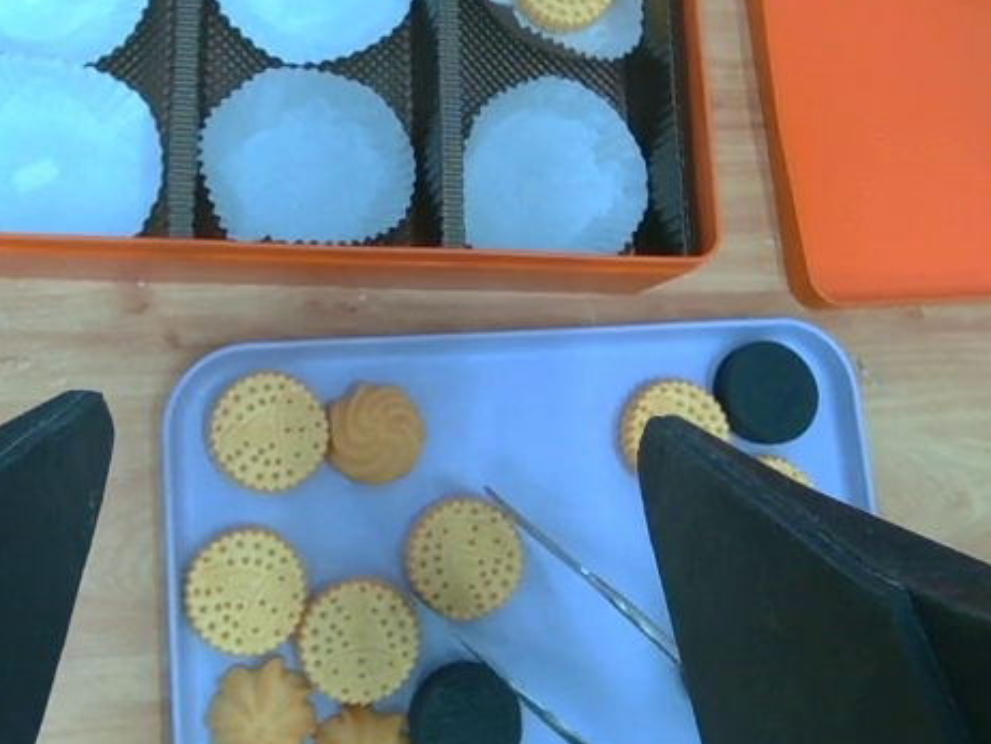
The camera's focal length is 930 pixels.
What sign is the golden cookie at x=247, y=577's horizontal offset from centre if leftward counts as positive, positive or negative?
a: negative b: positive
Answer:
b
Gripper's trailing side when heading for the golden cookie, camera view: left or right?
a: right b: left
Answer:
a
